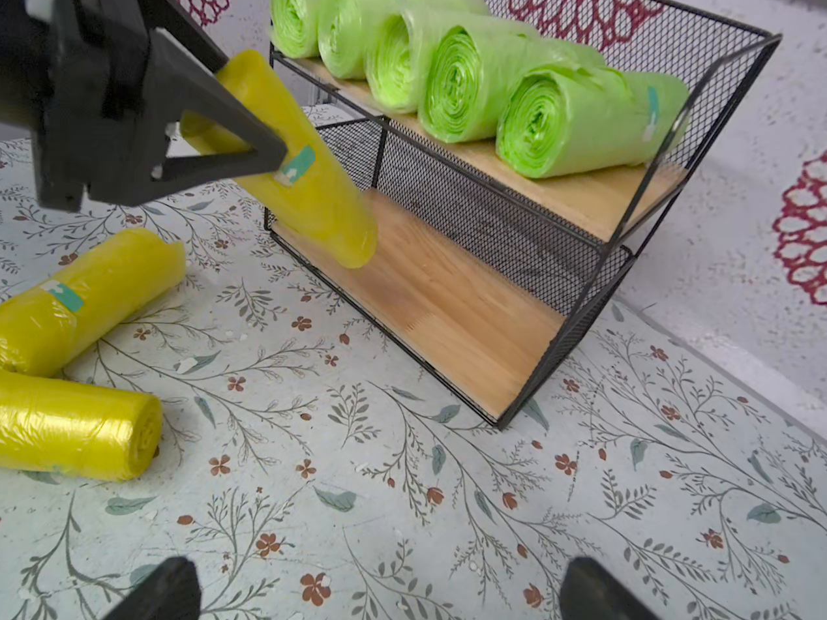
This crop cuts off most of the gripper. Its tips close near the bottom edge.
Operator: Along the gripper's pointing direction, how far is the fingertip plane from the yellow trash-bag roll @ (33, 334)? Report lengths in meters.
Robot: 0.179 meters
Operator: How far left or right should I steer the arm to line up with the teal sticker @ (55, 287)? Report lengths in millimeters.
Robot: 217 millimeters left
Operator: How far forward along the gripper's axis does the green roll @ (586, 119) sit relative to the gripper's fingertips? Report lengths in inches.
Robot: 7.6 inches
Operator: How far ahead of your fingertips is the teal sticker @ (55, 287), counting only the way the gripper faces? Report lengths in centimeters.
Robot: 20.8 centimeters
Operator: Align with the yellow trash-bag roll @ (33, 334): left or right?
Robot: Left
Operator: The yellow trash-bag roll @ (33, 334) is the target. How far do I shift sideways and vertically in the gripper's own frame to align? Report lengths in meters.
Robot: 0.216 meters left / 0.033 meters down
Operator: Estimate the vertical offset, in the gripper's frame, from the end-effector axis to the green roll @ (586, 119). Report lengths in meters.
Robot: 0.080 meters up
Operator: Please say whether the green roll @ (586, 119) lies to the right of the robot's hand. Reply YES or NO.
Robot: YES
